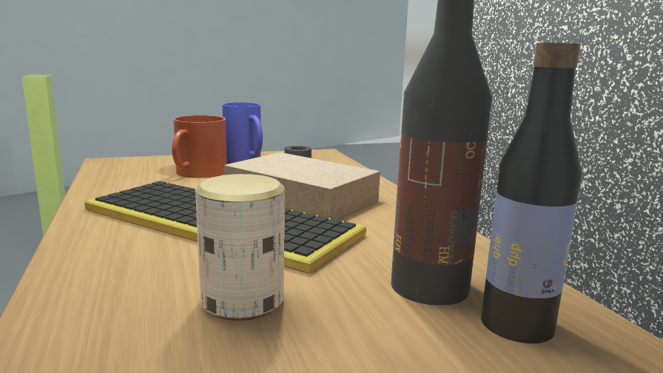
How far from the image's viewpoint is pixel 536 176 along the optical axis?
368 millimetres

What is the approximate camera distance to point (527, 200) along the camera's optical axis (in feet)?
1.229

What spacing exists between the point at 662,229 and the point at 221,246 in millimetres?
595

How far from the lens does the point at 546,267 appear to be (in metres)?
0.384

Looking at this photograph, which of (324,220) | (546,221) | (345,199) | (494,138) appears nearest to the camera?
(546,221)

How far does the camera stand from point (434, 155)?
0.422 meters

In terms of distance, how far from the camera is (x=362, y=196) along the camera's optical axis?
71.6 cm

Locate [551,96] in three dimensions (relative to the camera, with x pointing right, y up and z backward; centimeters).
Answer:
(16.0, 6.5, -36.5)

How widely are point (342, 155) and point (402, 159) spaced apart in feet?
2.047

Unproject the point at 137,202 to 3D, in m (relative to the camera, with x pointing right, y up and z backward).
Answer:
(-0.257, -0.021, -0.666)

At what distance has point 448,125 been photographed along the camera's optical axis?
41.3 cm

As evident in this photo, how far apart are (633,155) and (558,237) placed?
422 mm

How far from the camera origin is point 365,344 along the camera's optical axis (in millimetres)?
394

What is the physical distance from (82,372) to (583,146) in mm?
742

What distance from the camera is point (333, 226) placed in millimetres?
602

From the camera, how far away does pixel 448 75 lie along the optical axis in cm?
41.1

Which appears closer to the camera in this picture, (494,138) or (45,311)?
(45,311)

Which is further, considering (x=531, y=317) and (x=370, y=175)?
(x=370, y=175)

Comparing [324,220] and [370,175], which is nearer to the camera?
[324,220]

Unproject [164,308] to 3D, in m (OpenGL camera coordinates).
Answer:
(-0.145, -0.106, -0.436)

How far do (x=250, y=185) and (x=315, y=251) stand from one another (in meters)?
0.141

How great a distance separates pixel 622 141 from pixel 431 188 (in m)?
0.446

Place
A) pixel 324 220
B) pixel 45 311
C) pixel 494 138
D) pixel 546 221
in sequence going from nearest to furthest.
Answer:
1. pixel 546 221
2. pixel 45 311
3. pixel 324 220
4. pixel 494 138
